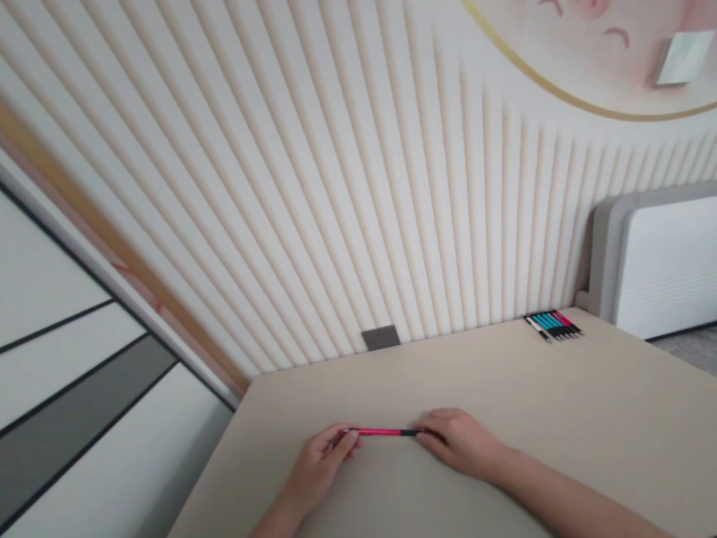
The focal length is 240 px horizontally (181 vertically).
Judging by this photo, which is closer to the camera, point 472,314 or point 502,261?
point 502,261

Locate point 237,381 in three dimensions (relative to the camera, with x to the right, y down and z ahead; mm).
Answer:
(-308, 393, 717)

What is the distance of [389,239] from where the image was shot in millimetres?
499

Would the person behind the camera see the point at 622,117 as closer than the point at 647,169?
Yes

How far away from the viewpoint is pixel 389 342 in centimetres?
64.5

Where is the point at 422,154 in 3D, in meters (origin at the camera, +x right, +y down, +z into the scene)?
(0.117, -0.278, 0.412)

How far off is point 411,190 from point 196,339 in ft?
2.133

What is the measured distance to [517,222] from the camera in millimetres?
482

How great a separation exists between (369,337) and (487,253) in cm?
41.5

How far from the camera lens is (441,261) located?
530mm

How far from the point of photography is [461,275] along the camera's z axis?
0.553m

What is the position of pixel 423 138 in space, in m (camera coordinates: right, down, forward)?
(0.116, -0.308, 0.399)

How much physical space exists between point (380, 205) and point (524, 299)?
53.3cm

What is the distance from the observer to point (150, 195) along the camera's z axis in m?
0.458

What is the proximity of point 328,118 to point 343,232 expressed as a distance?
243 mm

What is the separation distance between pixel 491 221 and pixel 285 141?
0.434m

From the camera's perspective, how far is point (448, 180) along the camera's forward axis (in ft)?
1.424

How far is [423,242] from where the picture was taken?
501mm

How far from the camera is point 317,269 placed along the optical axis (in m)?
0.530

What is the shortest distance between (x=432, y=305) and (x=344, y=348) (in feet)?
0.916

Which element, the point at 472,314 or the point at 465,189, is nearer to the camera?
the point at 465,189
